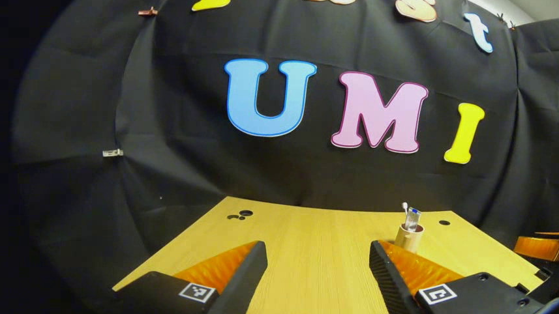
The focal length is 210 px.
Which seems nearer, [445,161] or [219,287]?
[219,287]

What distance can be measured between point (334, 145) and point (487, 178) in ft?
2.641

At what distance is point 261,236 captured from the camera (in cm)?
61.5

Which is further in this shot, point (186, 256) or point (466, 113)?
point (466, 113)

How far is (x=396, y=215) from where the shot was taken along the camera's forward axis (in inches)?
29.87

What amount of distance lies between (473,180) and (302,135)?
0.829 m

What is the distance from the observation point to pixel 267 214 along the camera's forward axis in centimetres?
78.1

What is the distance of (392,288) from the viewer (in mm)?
78

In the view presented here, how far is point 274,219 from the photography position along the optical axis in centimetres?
74.2

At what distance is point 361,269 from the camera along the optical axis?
1.454 feet

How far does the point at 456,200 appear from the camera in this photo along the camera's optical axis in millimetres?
696

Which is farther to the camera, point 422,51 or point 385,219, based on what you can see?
point 385,219

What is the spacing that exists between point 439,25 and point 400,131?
0.560m

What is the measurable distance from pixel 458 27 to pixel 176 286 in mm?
1102

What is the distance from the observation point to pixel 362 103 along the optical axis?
2.187ft

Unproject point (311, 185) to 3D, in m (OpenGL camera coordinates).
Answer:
(0.123, -0.127, -0.804)

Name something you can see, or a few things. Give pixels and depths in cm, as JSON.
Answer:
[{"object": "toothpaste tube", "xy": [413, 216], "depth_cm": 47.2}]

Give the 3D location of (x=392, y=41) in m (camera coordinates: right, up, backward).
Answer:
(0.382, 0.481, -0.563)
